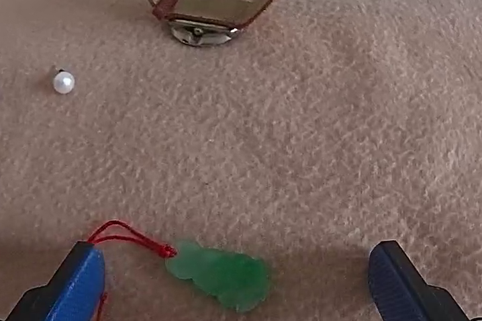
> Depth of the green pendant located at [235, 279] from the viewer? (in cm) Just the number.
11
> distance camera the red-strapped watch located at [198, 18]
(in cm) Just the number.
16
